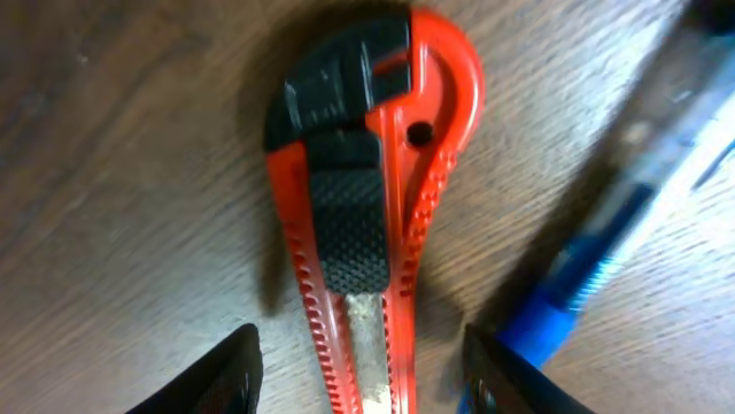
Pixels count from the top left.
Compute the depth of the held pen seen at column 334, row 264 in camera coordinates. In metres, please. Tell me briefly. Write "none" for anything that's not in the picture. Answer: none
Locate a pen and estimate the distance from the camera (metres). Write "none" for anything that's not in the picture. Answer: column 597, row 265, 0.080 m
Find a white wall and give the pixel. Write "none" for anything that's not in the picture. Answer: none
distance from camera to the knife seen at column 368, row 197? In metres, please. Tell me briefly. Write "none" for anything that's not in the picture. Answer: The knife seen at column 368, row 197 lies at roughly 0.064 m from the camera.
